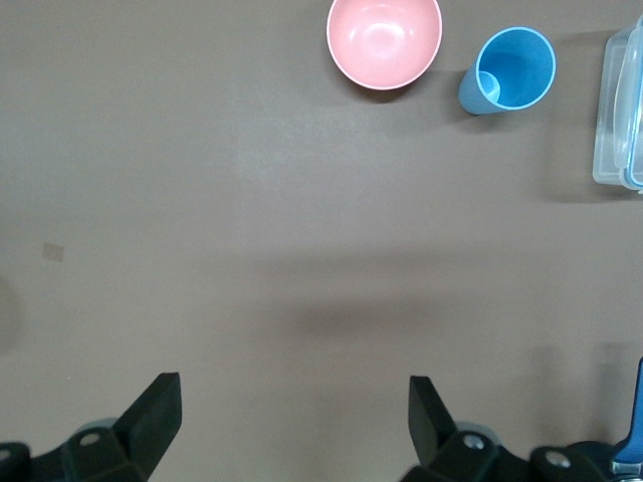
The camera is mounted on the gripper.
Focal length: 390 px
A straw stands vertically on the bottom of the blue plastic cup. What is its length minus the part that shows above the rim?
About 102 mm.

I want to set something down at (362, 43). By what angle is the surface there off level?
About 10 deg.

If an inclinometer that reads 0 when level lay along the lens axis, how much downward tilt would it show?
About 82 deg.

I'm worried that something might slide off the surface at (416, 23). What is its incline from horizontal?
About 42 deg.

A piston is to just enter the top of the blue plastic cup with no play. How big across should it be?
About 77 mm.

